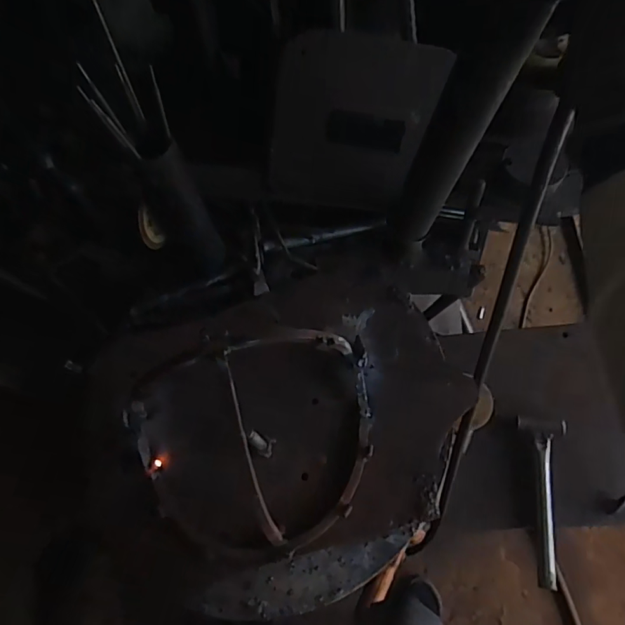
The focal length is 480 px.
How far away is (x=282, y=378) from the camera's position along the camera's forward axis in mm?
531

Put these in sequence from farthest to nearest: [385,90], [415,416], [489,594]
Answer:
[489,594] → [385,90] → [415,416]

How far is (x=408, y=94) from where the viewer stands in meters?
0.561

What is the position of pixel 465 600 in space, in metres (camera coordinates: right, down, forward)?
(0.359, 0.677, 1.138)

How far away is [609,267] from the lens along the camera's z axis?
0.267 meters

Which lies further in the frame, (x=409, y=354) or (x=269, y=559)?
(x=409, y=354)

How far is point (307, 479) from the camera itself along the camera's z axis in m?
0.495

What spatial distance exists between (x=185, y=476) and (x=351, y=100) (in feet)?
1.553

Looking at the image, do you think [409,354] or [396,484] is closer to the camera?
[396,484]

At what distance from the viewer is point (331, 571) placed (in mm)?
468

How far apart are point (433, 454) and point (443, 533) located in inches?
32.91

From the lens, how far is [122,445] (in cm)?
49.8

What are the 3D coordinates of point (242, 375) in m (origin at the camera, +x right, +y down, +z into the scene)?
(-0.077, 0.068, 0.528)

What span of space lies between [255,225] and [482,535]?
3.227 ft

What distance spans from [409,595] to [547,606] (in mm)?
317

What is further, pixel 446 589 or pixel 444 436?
pixel 446 589

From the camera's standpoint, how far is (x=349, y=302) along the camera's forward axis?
0.581 m

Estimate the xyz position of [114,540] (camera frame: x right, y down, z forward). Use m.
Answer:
(-0.187, 0.215, 0.457)

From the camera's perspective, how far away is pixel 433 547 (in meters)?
1.189

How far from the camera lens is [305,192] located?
620 millimetres

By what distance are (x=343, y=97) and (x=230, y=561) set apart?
520 mm

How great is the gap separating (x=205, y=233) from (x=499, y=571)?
42.16 inches

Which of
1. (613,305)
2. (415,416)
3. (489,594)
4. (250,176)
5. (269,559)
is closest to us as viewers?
(613,305)
